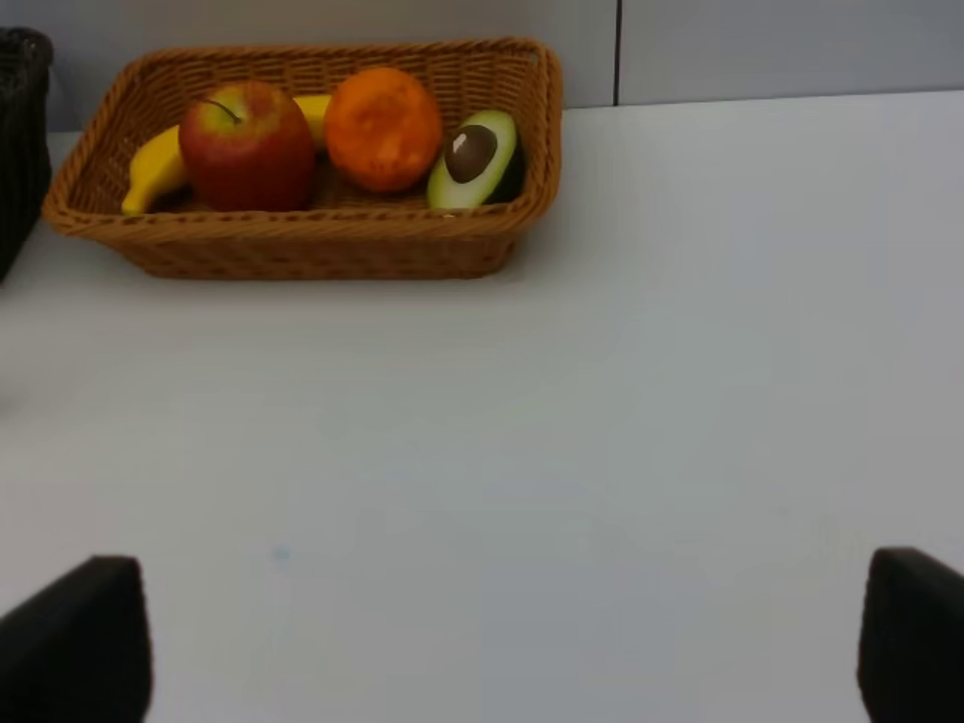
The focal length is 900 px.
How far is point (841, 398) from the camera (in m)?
0.468
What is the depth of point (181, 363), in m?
0.522
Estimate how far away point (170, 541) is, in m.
0.441
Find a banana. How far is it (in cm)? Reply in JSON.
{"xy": [151, 166], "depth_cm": 55.7}
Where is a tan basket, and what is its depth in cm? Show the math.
Position in the image: (300, 249)
Endpoints: (58, 171), (560, 156)
Apparent size = √((560 - 58)² + (171 - 156)²) = 502 px
Real size ≈ 29.4 cm
Distance from the camera = focal length × real size / apparent size = 900 × 29.4 / 502 = 52.7 cm
